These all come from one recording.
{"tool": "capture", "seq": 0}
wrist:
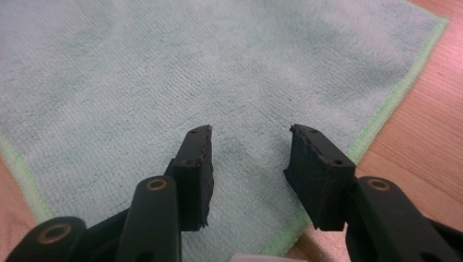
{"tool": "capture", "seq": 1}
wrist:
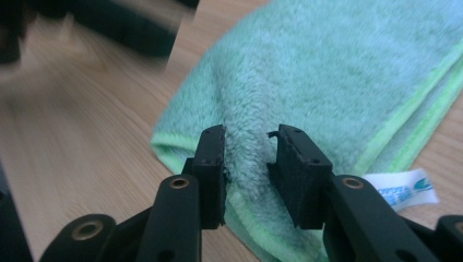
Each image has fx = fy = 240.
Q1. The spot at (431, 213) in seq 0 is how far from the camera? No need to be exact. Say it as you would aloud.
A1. ten centimetres

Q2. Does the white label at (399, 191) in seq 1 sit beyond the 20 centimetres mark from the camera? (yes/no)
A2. no

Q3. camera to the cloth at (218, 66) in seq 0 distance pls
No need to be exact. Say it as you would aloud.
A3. fourteen centimetres

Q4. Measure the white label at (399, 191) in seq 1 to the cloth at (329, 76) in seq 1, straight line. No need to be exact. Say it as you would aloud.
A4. seven centimetres

